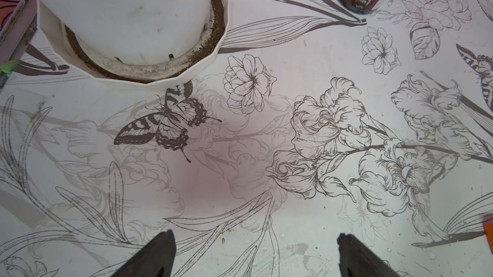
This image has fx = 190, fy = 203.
[request] Does the white plant pot at column 50, row 25 sit on the left-hand side of the gripper in this picture? Answer yes or no.
[reply] Yes
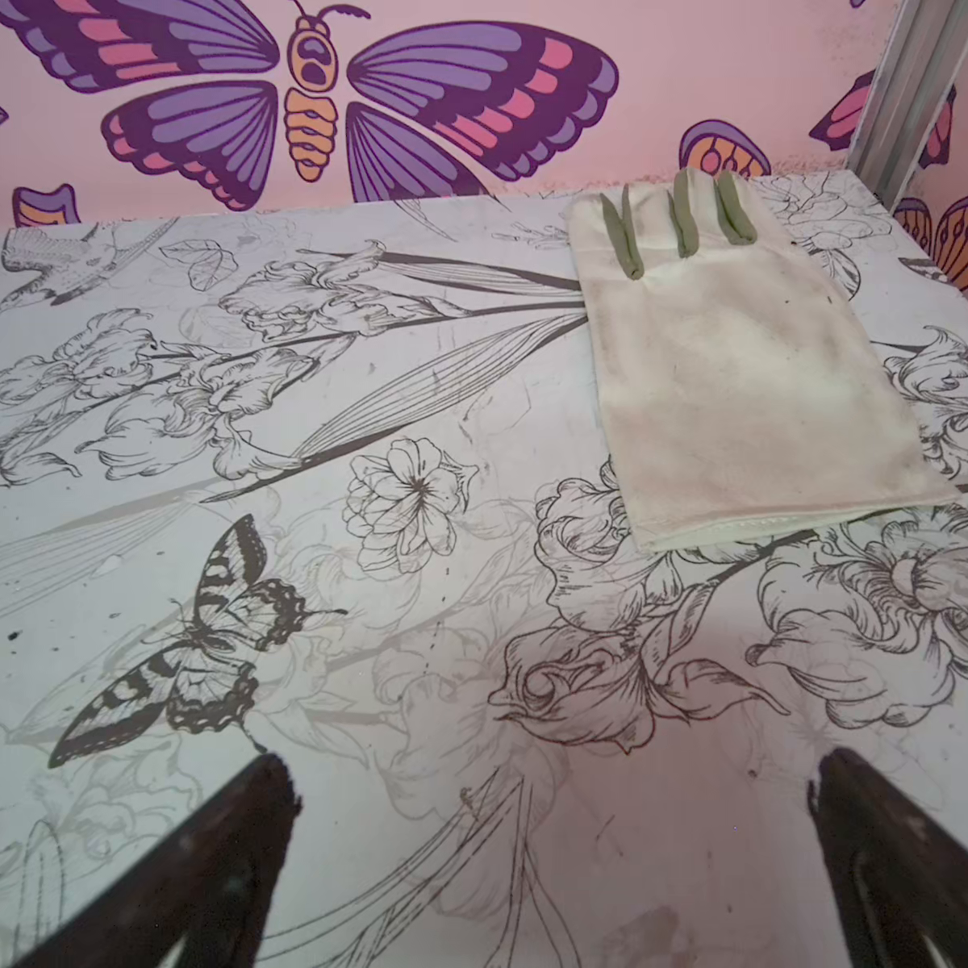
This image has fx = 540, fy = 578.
[request] Does the cloth glove at column 761, row 428 sit on the left-hand side of the gripper in this picture? Answer yes or no.
[reply] No
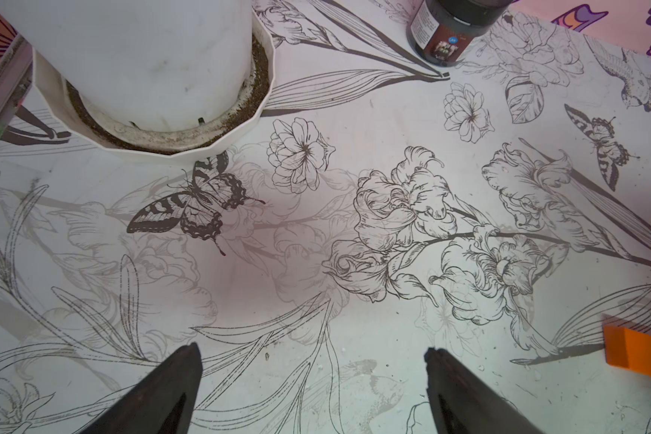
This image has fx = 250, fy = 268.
[request] Does the white pot at column 155, row 59 sit on the left-hand side of the gripper in this picture? Answer yes or no.
[reply] Yes
